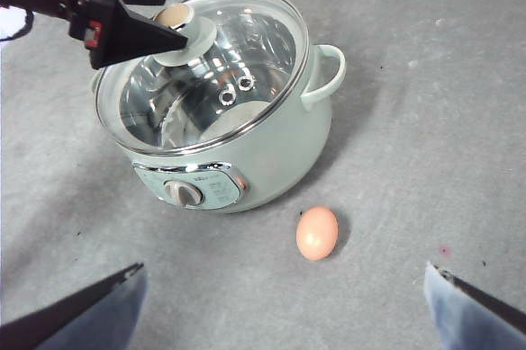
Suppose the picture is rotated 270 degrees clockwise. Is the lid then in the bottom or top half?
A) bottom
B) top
A
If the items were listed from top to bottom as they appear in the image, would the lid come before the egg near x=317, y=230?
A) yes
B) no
A
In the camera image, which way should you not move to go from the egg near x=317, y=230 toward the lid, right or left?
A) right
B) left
A
